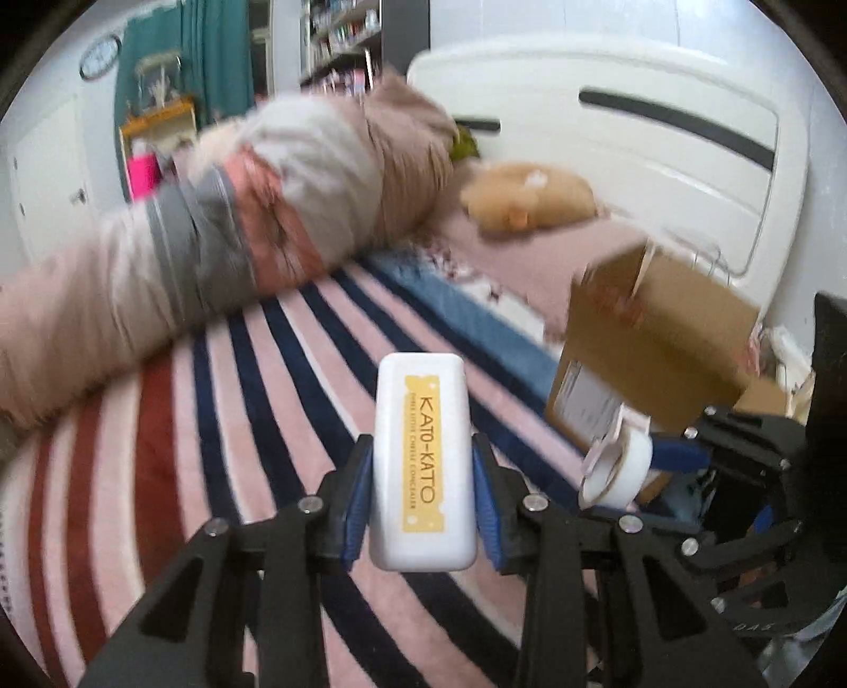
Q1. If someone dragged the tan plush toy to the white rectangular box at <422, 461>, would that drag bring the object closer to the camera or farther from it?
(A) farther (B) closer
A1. (B) closer

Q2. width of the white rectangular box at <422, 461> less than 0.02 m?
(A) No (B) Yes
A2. (A) No

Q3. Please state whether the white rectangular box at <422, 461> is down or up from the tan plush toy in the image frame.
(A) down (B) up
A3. (A) down

